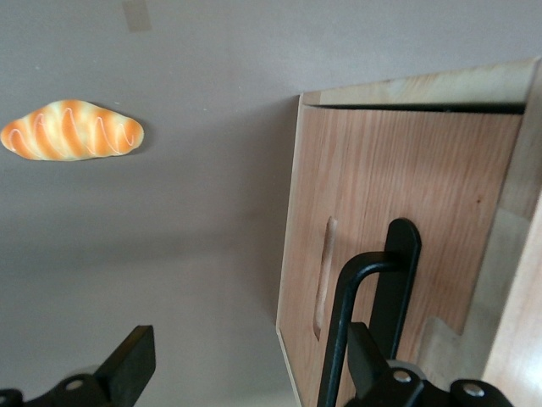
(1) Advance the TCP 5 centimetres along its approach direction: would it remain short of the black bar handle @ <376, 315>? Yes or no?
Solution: no
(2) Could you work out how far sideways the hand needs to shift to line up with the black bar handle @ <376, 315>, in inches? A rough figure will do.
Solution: 3 inches to the right
